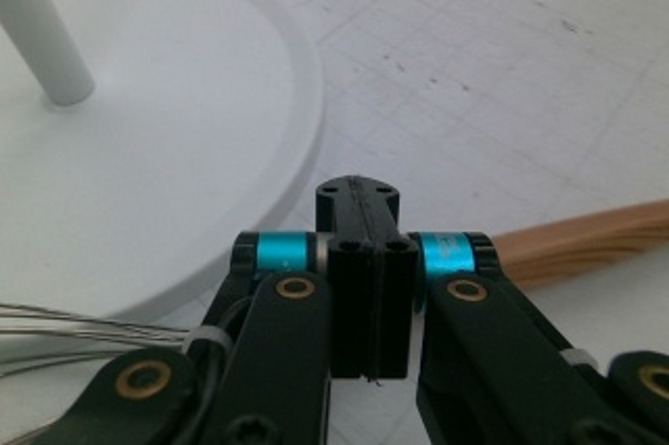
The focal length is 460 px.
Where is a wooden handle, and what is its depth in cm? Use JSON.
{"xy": [548, 251], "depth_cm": 12.8}
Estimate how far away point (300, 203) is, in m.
0.169
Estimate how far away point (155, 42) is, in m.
0.205
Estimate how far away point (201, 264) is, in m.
0.144
